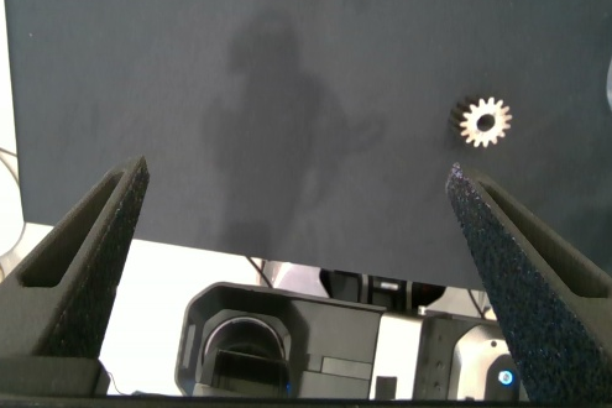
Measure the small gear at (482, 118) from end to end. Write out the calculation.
Physical size ≈ 4.4 cm
Edges: (472, 99), (495, 144)
Size in pixels = √((495 − 472)² + (144 − 99)²) = 51 px
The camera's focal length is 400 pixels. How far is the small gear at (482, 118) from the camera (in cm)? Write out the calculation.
Distance from the camera = focal length × physical size ÷ size in pixels = 400 × 4.4 ÷ 51 = 34.5 cm
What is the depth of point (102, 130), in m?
0.371
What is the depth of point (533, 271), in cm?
8.4
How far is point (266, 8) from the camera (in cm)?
32.9
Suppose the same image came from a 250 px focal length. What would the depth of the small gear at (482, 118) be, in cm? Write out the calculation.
Distance from the camera = focal length × physical size ÷ size in pixels = 250 × 4.4 ÷ 51 = 21.6 cm
